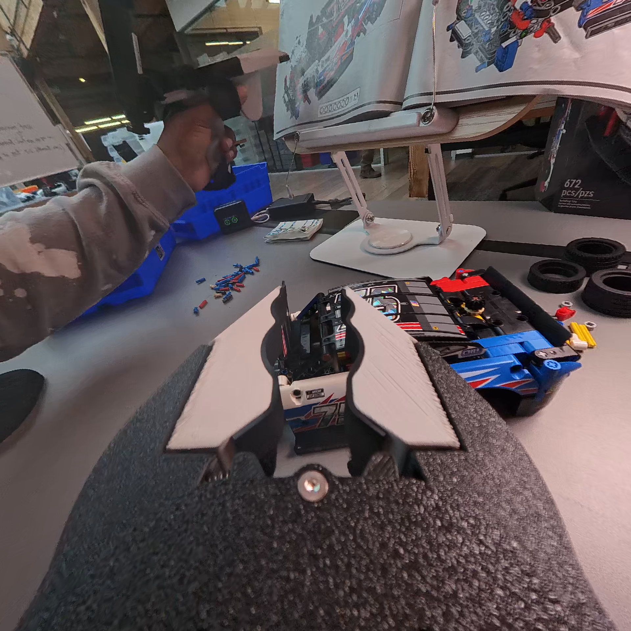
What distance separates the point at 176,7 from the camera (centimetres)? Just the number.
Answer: 433.7
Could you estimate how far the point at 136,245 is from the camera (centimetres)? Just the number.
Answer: 32.3
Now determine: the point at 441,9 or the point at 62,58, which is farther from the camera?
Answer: point at 62,58
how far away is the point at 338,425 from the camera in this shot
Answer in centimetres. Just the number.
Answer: 19.7
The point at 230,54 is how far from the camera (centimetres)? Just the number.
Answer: 454.5
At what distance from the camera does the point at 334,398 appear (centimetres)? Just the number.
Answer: 17.9
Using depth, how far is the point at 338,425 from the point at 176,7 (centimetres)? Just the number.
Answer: 698.4
